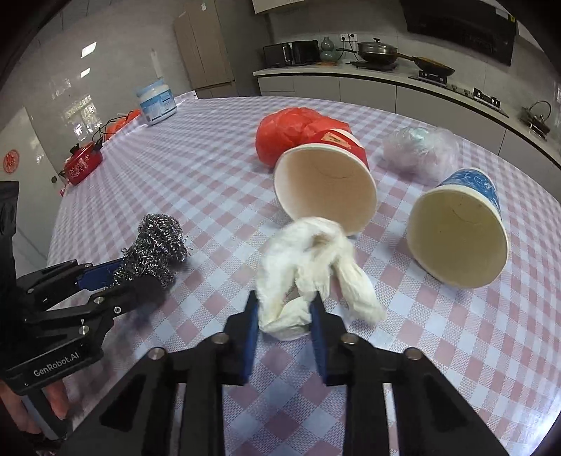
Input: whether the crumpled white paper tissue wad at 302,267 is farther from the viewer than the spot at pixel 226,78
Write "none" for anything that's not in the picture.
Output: No.
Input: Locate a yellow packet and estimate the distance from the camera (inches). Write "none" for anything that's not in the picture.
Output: none
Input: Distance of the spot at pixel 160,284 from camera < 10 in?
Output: Yes.
